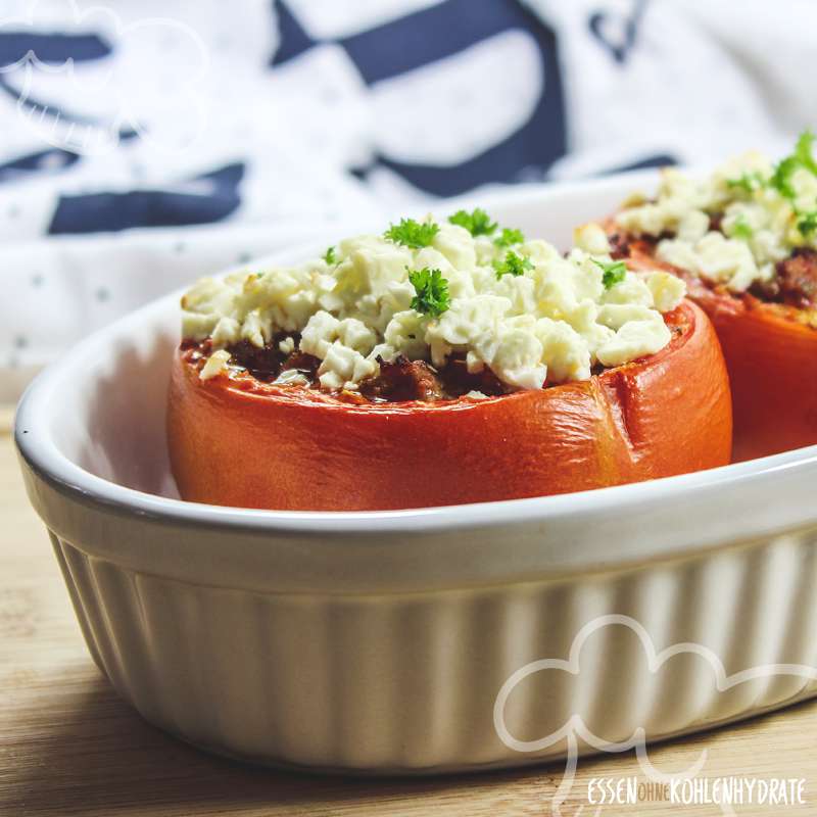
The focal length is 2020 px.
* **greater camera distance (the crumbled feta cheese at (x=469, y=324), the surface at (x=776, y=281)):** surface at (x=776, y=281)
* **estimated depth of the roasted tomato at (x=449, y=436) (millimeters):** 308
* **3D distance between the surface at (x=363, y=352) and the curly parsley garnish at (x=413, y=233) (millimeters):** 24
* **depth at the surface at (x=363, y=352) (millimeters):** 324
